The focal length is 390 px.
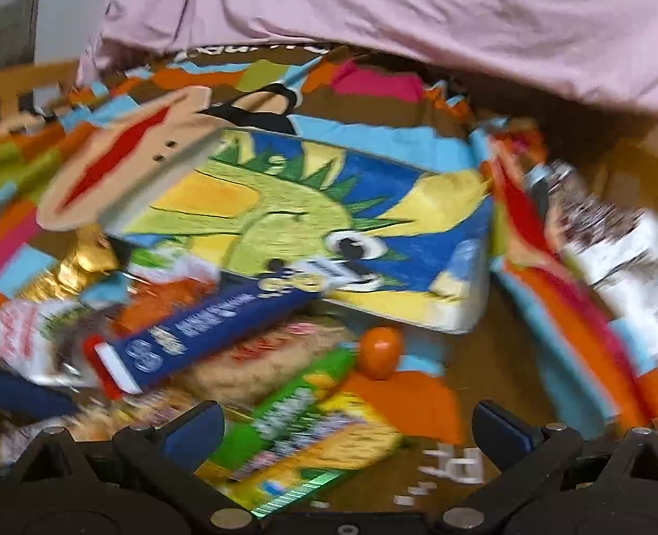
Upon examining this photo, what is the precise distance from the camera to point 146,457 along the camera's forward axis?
0.242 ft

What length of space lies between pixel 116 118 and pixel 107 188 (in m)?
0.17

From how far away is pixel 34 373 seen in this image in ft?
0.63

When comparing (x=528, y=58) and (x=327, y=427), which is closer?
(x=327, y=427)

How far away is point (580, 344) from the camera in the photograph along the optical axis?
218 millimetres

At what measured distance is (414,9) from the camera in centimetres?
56.8

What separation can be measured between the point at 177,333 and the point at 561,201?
491 millimetres

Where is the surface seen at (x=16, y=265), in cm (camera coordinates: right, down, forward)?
(-29.8, -1.2, 29.0)

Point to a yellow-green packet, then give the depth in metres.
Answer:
(312, 447), 0.180 metres

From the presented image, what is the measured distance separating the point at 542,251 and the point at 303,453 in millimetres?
318

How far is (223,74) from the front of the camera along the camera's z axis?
0.59m

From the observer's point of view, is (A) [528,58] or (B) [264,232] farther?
(A) [528,58]

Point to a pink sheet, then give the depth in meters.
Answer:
[449, 1], 0.536 meters

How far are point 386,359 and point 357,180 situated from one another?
27.8cm

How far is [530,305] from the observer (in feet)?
0.85

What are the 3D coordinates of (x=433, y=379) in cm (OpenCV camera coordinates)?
(6.8, 7.2, 24.5)

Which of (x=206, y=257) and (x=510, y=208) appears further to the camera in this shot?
(x=510, y=208)

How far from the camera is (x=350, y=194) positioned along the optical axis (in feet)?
1.50

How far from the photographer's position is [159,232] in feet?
1.26
